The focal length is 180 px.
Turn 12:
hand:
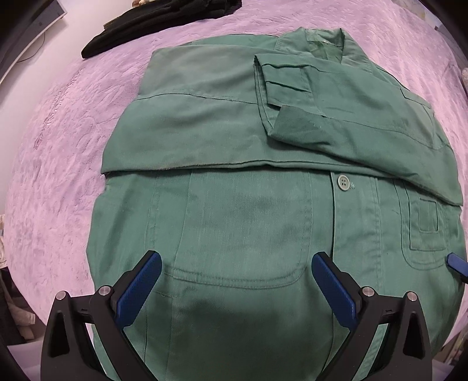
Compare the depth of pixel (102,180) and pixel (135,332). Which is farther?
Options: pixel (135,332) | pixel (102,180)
pixel (102,180)
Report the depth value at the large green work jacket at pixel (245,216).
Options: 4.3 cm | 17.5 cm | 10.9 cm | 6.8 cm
17.5 cm
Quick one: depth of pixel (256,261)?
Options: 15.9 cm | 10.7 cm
15.9 cm
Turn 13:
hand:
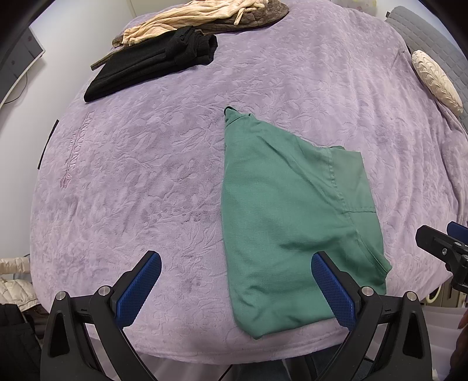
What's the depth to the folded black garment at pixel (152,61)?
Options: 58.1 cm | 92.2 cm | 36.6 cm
36.6 cm
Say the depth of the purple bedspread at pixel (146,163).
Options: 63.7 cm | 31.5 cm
31.5 cm
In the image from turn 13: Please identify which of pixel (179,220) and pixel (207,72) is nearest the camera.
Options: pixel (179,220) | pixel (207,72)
pixel (179,220)
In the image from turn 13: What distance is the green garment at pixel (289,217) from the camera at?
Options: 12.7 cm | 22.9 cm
22.9 cm
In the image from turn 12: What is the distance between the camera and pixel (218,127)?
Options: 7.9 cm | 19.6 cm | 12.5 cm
19.6 cm
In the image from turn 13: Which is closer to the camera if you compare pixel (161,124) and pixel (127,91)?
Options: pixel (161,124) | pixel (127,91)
pixel (161,124)
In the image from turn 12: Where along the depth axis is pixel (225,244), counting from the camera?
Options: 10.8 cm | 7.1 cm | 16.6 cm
16.6 cm
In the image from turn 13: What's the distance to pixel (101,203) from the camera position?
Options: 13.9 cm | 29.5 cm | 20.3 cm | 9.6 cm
29.5 cm
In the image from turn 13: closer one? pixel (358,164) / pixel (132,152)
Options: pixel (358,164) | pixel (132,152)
pixel (358,164)
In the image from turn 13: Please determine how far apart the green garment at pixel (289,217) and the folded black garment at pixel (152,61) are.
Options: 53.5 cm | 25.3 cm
53.5 cm
